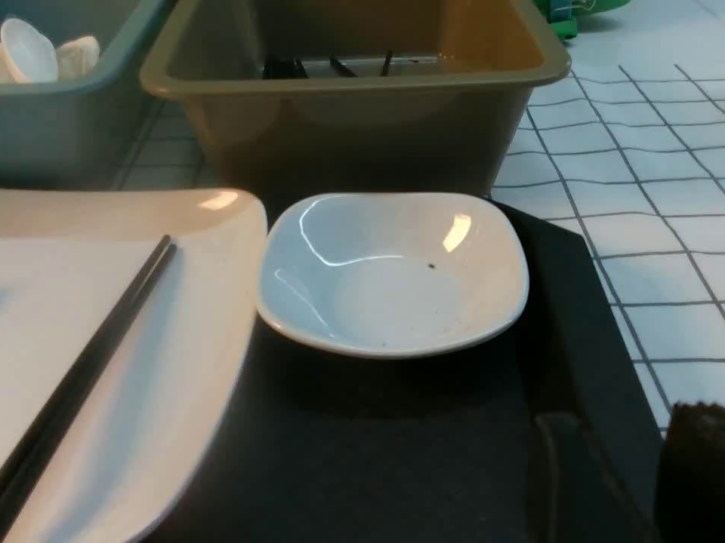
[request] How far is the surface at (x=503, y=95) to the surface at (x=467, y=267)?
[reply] Looks like 92 mm.
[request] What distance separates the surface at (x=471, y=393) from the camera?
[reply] The camera is 294 mm from the surface at (x=471, y=393).
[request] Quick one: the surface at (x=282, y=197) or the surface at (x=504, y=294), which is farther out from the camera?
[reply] I think the surface at (x=282, y=197).
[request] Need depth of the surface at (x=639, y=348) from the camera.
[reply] 308 mm, roughly.
